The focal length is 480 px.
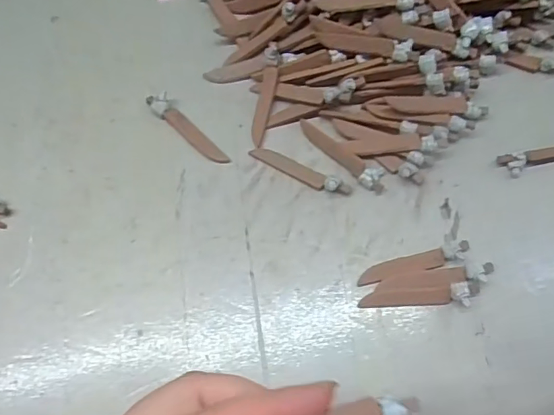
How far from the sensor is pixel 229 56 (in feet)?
0.98

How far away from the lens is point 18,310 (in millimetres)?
254

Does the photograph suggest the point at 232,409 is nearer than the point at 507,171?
Yes

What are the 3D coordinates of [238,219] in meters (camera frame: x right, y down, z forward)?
(-0.020, 0.007, 0.263)

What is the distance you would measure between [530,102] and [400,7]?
0.299ft

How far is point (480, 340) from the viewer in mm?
228

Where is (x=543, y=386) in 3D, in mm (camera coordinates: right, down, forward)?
(126, 84, 214)

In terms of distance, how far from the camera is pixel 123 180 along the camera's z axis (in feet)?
0.91

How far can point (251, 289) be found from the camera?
24.8 centimetres

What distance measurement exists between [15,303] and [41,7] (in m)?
0.18

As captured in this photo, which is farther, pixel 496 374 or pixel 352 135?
pixel 352 135

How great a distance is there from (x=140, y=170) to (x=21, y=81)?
95mm

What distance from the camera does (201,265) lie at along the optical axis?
0.26 m

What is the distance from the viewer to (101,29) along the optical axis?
1.019 ft

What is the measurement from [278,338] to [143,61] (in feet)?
0.60

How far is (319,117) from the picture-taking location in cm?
27.8

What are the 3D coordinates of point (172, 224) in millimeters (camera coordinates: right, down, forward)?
(-55, 9, 266)

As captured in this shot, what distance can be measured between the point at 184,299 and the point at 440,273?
131 mm

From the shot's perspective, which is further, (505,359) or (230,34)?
(230,34)

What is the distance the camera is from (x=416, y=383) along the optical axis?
8.85 inches

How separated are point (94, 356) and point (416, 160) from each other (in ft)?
0.63

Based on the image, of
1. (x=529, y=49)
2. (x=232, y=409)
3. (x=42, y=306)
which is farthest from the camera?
(x=529, y=49)

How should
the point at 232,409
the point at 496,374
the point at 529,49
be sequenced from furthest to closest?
the point at 529,49 > the point at 496,374 > the point at 232,409
